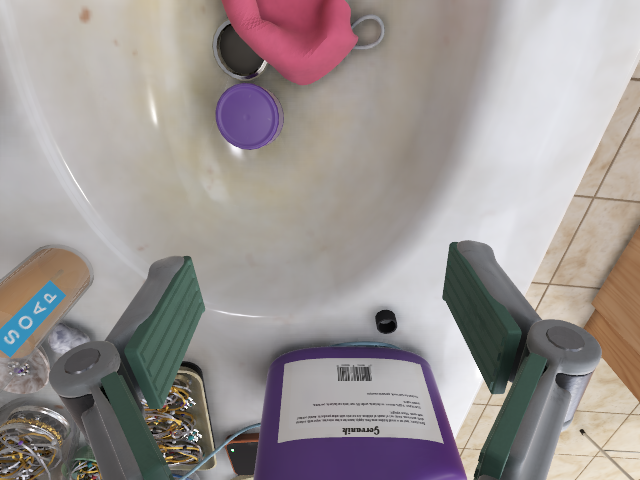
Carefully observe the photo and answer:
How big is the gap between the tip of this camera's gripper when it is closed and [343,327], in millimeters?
238

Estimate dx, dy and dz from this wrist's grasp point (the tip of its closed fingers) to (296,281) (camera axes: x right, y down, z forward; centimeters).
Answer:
(-2.4, 2.6, 23.8)

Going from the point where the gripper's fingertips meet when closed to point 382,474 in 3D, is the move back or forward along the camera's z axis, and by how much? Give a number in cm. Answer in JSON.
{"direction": "forward", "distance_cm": 12.7}

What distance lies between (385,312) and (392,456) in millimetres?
116

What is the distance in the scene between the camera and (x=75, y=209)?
300 millimetres

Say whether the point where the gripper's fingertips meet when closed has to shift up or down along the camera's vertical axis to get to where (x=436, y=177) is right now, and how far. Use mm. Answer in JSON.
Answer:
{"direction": "up", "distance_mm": 64}

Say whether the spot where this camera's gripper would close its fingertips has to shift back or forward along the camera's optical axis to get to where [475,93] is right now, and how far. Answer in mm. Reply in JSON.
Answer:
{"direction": "forward", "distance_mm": 129}

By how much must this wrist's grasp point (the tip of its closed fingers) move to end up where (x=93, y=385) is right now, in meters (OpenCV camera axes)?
(-0.052, 0.019, -0.049)

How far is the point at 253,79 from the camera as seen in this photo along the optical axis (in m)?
0.364

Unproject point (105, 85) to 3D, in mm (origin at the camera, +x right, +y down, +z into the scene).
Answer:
(-177, -127, 312)

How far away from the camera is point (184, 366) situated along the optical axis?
0.382 m

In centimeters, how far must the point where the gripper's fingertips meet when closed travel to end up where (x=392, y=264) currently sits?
20.4

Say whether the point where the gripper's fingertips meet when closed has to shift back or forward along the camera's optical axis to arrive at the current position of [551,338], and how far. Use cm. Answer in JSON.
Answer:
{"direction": "back", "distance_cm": 4.7}

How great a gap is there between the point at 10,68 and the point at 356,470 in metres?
0.356

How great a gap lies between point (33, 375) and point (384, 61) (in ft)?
1.507

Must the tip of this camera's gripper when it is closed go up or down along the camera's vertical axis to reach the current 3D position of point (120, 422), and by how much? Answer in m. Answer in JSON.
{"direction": "down", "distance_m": 0.023}

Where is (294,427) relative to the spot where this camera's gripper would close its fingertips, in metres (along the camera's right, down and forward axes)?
(-0.020, 0.131, 0.159)

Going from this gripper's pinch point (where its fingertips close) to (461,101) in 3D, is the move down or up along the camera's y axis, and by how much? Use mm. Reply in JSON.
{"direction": "up", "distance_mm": 116}

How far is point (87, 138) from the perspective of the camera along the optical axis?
0.993ft

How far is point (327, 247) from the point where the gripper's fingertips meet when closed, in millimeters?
246
